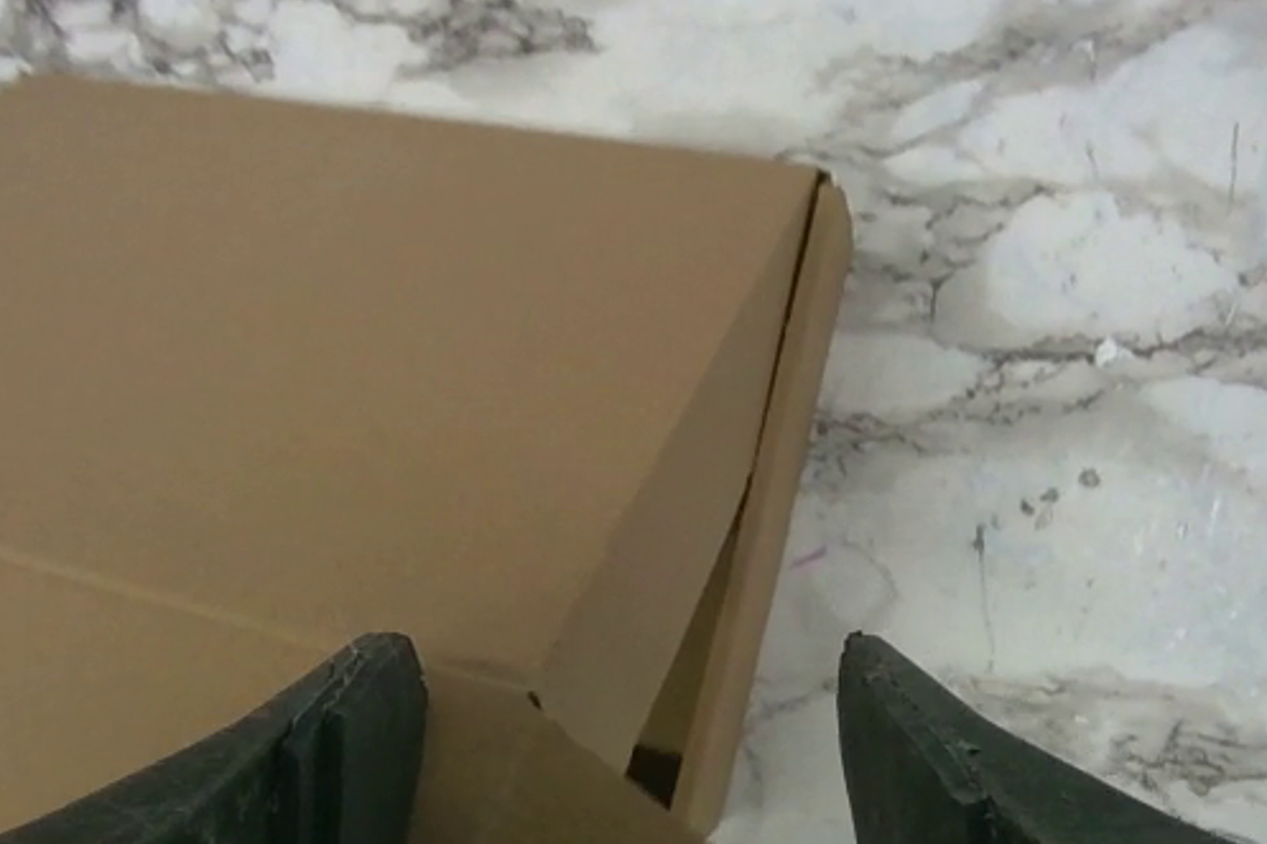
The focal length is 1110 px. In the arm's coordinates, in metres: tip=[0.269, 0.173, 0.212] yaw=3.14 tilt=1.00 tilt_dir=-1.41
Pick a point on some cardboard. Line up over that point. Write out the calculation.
Cardboard: at (159, 383)
Spot straight below the gripper: (808, 645)
Offset right in the picture ≈ -0.102 m
Offset up in the picture ≈ 0.051 m
Picture right, in the arm's axes = (cos(yaw), sin(yaw)) = (cos(3.14), sin(3.14)) = (-1.000, 0.002)
Picture up, in the arm's axes = (-sin(yaw), cos(yaw)) = (-0.002, -1.000)
Move = offset right × picture right + offset up × picture up = -0.102 × (-1.000, 0.002) + 0.051 × (-0.002, -1.000) = (0.102, -0.051) m
Goal = tip + move = (0.269, 0.173) + (0.102, -0.051) = (0.371, 0.122) m
Distance to move = √(0.102² + (-0.051)²) = 0.114 m
Lined up to begin with (within 0.02 m)? 0.114 ≥ 0.02, so no
